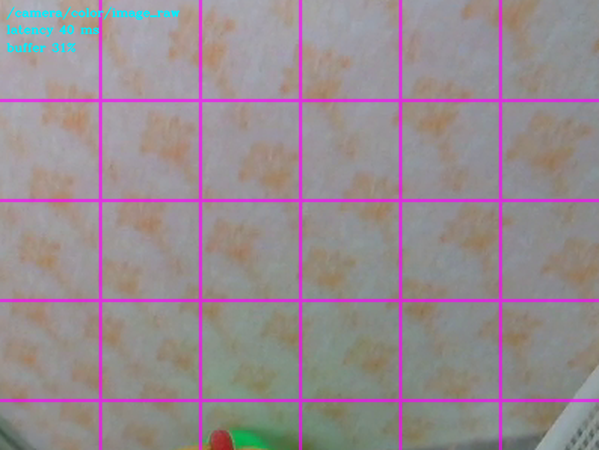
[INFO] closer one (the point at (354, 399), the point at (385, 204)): the point at (385, 204)
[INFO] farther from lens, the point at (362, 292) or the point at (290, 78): the point at (362, 292)
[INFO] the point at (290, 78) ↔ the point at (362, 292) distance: 0.227 m
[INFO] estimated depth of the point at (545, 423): 0.660 m
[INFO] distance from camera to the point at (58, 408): 0.783 m
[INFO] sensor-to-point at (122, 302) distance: 0.645 m
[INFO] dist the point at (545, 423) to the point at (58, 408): 0.618 m
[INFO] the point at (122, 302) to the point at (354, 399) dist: 0.287 m
